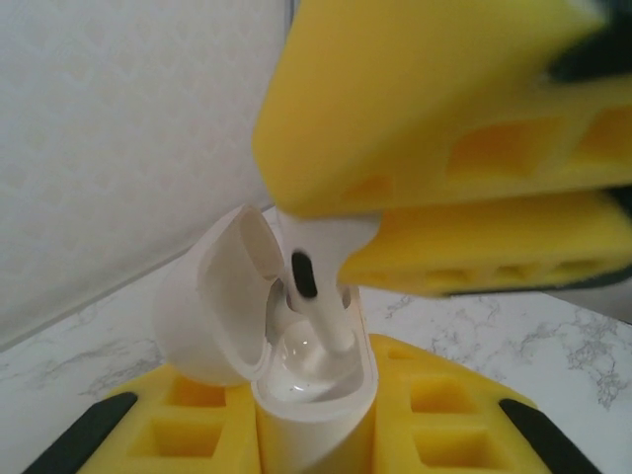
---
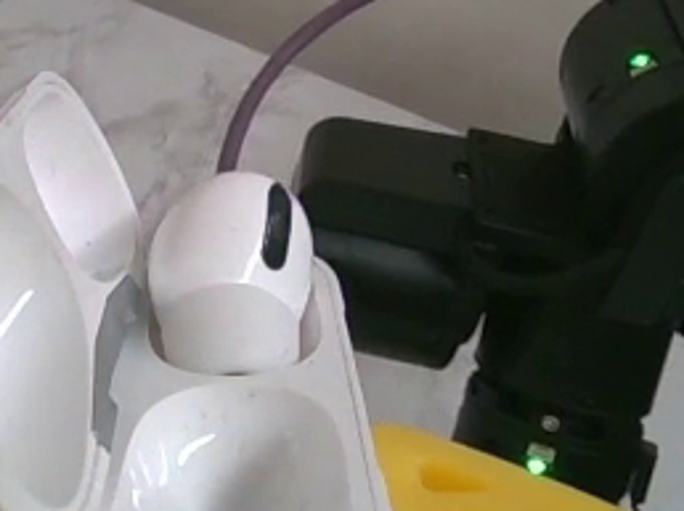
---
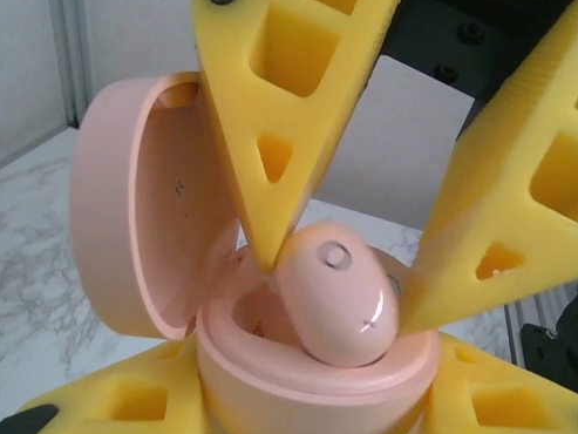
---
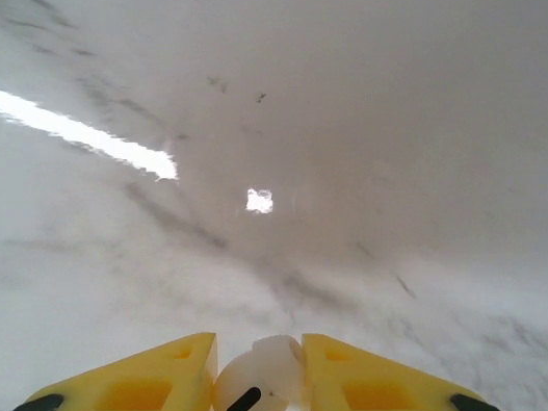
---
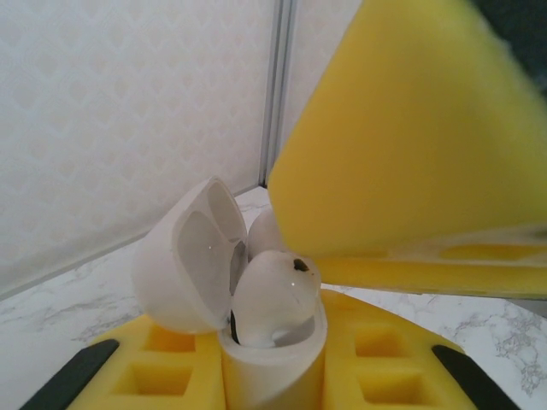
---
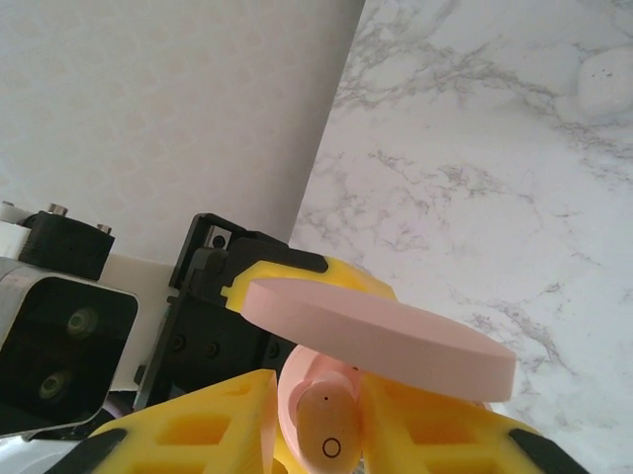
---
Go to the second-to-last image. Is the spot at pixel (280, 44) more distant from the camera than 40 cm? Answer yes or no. Yes.
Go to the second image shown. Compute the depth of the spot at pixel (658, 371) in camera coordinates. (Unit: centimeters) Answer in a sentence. The distance from the camera to the spot at pixel (658, 371) is 33.2 cm.
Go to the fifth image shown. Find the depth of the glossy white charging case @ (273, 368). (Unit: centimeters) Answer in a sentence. Relative to the camera, the glossy white charging case @ (273, 368) sits at a depth of 5.8 cm.
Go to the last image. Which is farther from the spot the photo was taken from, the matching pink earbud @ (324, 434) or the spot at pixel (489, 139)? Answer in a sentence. Of the matching pink earbud @ (324, 434) and the spot at pixel (489, 139), the more distant from the viewpoint is the spot at pixel (489, 139).
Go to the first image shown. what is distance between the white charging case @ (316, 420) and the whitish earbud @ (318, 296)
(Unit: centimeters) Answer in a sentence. The vector from the white charging case @ (316, 420) to the whitish earbud @ (318, 296) has a length of 2.0 cm.
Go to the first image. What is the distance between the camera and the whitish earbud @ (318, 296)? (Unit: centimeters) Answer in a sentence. The whitish earbud @ (318, 296) appears at a camera distance of 7.0 cm.
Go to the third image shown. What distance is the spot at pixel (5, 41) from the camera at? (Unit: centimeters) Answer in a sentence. The range from the camera to the spot at pixel (5, 41) is 64.3 cm.
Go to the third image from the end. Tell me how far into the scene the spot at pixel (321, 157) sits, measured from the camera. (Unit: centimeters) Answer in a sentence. The z-distance from the camera to the spot at pixel (321, 157) is 9.3 cm.
